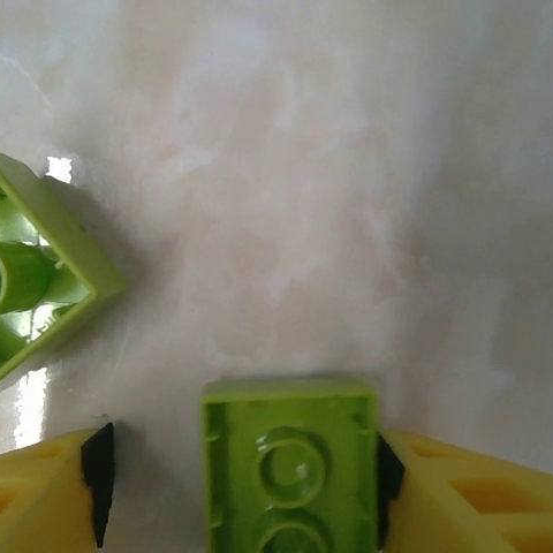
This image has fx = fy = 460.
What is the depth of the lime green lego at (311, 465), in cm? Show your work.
Actual size: about 3.1 cm
Edge pixels: (204, 465), (375, 465)
Size in the image = 375 - 204 = 171 px
Distance from the camera = focal length * actual size / size in the image = 460 * 3.1 / 171 = 8.3 cm
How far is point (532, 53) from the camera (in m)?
0.09
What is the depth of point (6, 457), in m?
0.08
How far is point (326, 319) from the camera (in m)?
0.09
